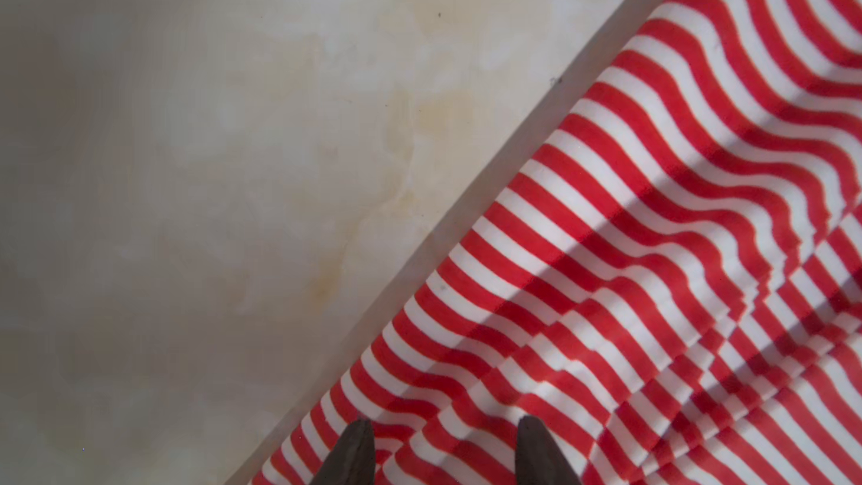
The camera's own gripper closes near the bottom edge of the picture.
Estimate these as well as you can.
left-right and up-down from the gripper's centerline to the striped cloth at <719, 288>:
Right 68 mm and up 32 mm
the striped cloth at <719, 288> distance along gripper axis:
16 mm
